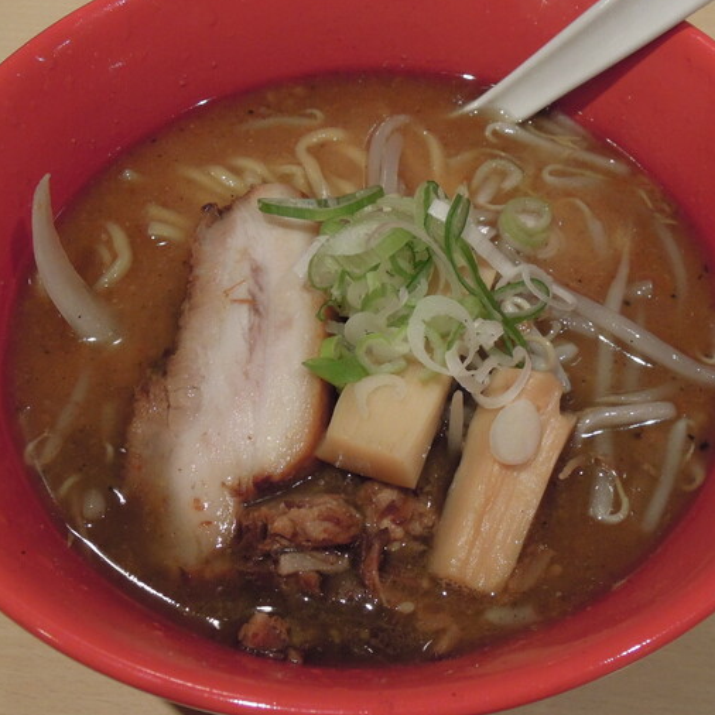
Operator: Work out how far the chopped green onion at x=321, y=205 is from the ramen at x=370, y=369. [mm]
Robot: 45
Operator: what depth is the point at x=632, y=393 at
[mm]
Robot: 308
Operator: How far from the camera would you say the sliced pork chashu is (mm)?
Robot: 303
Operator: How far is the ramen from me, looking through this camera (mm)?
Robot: 290
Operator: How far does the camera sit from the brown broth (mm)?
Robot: 318
